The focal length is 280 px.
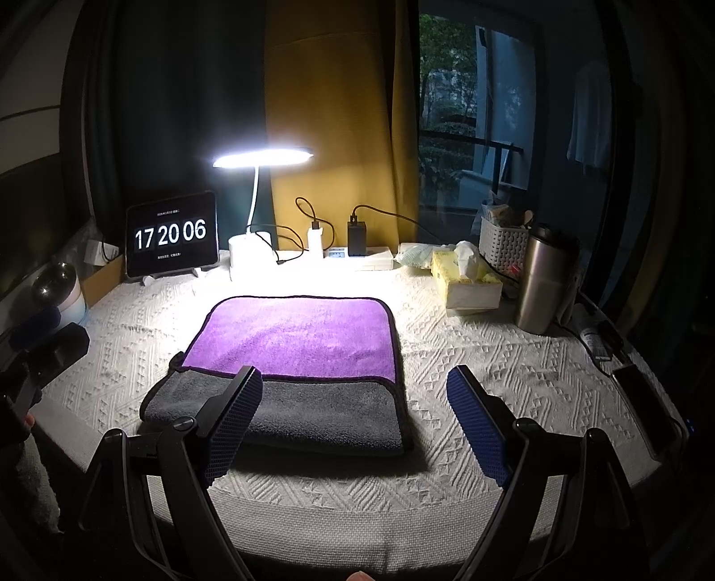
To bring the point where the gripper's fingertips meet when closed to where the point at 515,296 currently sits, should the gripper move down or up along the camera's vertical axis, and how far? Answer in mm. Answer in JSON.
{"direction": "up", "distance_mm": 29}

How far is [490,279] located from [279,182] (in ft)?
1.546

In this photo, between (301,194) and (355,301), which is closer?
(355,301)

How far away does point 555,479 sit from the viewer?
17.7 centimetres

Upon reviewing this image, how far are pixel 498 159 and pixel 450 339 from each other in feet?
7.482

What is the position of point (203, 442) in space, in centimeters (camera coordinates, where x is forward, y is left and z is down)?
(6.4, 4.5, 4.5)

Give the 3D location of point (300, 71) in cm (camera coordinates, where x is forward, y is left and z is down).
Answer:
(40.6, 10.6, -43.5)

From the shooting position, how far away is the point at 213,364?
1.057ft

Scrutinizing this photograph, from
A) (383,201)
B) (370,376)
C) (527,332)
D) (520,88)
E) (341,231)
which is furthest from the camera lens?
(520,88)

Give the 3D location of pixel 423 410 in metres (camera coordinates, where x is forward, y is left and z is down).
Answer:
(0.279, -0.077, 0.132)

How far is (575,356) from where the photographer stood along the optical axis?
0.318 meters

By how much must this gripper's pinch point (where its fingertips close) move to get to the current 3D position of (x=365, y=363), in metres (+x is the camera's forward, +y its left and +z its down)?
(0.212, -0.014, 0.053)

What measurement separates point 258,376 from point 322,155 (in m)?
0.511

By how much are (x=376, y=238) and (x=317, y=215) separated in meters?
0.147

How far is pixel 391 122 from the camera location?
45.9 cm

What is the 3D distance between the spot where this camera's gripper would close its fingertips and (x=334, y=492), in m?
0.159

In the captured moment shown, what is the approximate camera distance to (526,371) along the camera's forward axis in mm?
306

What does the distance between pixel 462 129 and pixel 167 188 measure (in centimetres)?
255.9

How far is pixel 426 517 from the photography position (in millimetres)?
171

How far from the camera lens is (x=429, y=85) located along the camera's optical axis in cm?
199.7

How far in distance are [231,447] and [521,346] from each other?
40.7cm

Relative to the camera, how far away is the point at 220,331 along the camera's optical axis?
389 mm

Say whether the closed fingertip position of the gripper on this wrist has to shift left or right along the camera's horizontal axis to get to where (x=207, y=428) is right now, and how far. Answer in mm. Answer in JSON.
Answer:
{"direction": "left", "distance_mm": 47}

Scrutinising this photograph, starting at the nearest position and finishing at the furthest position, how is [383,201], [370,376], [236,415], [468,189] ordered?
1. [236,415]
2. [370,376]
3. [383,201]
4. [468,189]

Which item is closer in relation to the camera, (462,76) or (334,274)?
(334,274)

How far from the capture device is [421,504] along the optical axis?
0.599ft
